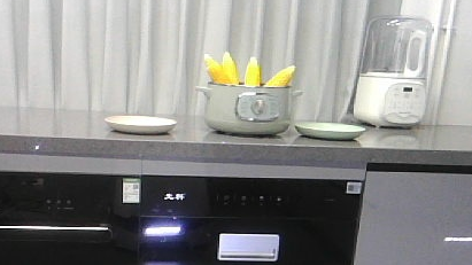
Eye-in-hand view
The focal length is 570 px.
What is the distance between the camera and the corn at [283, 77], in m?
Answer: around 1.609 m
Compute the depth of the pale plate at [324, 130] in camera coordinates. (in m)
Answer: around 1.549 m
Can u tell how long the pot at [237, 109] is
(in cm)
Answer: around 23.2 cm
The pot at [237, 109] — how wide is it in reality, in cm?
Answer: around 12.6 cm
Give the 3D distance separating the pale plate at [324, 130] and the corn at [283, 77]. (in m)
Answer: around 0.197 m
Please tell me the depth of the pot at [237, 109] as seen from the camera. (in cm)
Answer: around 150.1 cm
